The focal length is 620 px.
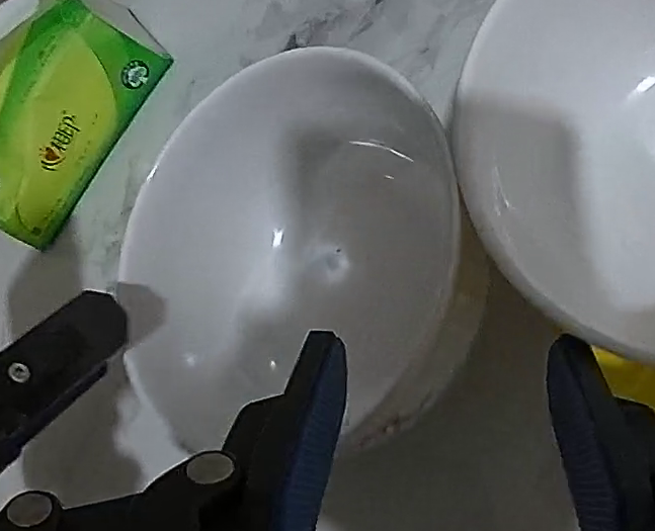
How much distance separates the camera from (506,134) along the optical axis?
138 millimetres

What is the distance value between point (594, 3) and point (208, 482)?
139 mm

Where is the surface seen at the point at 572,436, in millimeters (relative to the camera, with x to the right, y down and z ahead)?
(38, 29, 93)

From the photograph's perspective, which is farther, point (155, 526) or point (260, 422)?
point (260, 422)

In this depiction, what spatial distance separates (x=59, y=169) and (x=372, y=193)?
0.676ft

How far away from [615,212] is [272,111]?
0.342ft

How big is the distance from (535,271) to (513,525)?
88 millimetres

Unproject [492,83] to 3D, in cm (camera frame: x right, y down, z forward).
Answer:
(3.8, -4.2, 13.7)

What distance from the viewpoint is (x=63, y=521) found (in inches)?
3.05

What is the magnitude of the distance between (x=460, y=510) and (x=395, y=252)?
8.1 cm

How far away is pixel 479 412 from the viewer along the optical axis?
0.180m

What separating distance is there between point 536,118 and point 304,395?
91 millimetres

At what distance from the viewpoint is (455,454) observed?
181 mm

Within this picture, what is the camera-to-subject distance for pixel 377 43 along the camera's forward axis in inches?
9.42

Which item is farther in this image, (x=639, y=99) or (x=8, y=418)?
(x=639, y=99)

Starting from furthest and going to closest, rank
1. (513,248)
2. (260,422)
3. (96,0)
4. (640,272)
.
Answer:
(96,0) > (640,272) > (513,248) > (260,422)

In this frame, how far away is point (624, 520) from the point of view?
68 mm

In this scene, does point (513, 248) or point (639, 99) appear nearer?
point (513, 248)

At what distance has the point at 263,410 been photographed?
0.330 feet

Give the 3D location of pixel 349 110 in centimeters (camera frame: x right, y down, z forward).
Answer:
(0.6, -4.4, 17.5)

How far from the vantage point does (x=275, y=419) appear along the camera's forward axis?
9.5 centimetres

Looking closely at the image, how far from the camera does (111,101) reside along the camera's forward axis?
1.015 feet

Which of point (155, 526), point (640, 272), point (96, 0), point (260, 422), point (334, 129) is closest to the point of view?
point (155, 526)
